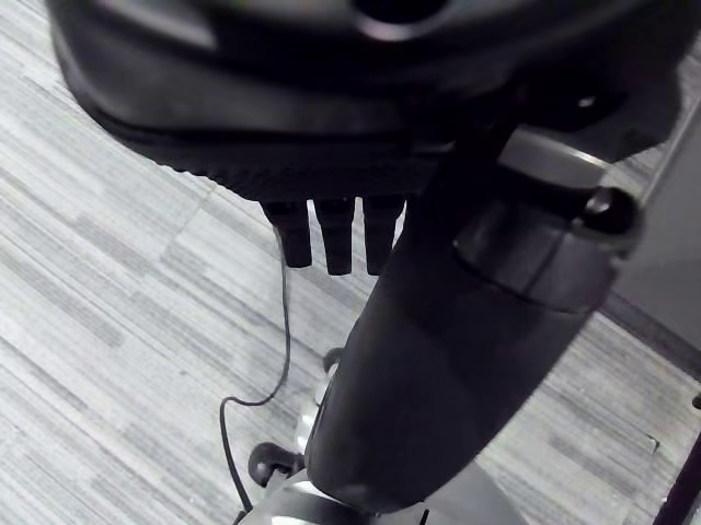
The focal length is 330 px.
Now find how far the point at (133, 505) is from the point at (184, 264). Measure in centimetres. I'd say 41.1 centimetres.
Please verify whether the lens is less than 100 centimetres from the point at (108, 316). Yes
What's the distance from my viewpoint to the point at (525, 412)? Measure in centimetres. Around 59.5 centimetres.
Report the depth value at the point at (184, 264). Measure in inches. I'd say 23.5 inches.
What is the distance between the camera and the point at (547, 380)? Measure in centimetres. Around 60.4 centimetres.
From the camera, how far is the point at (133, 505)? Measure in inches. 21.3 inches or so.
